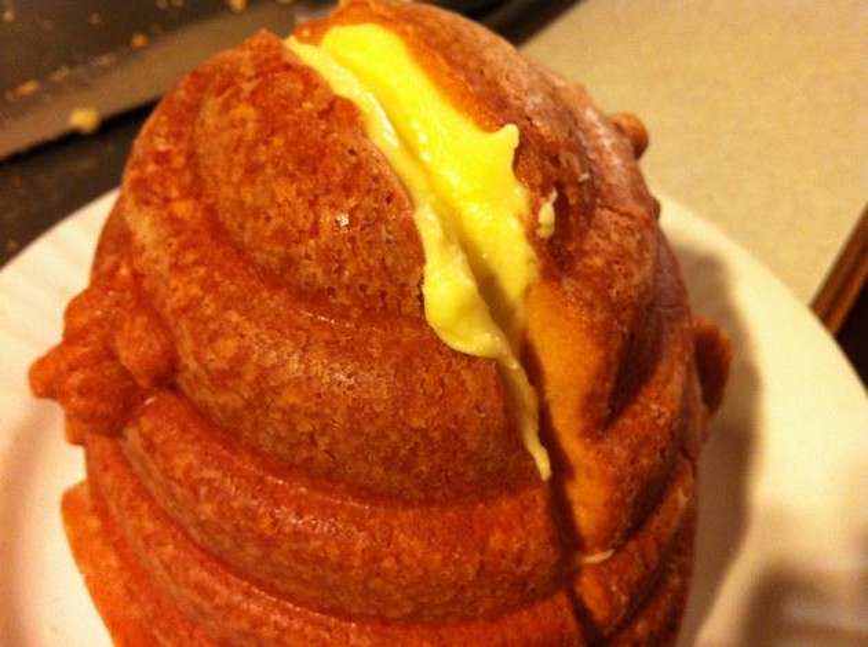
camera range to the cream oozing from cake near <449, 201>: 0.307 m
